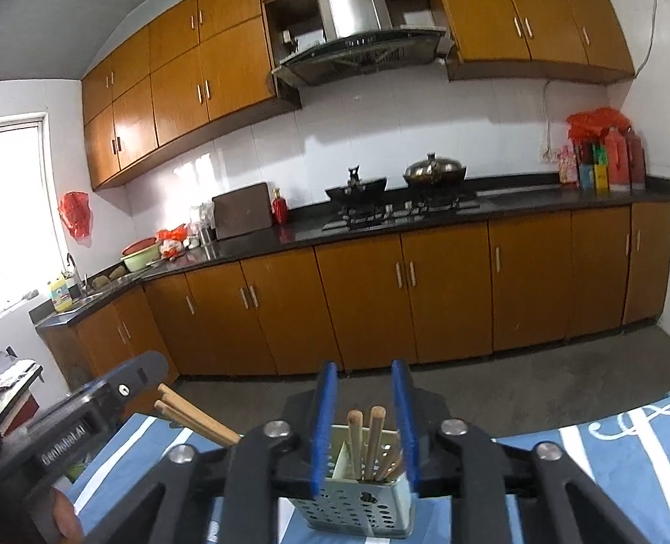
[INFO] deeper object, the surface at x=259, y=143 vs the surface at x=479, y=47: surface at x=259, y=143
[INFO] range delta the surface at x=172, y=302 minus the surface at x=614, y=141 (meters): 0.61
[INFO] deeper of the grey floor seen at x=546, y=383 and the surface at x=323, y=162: surface at x=323, y=162
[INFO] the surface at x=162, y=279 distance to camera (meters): 1.63
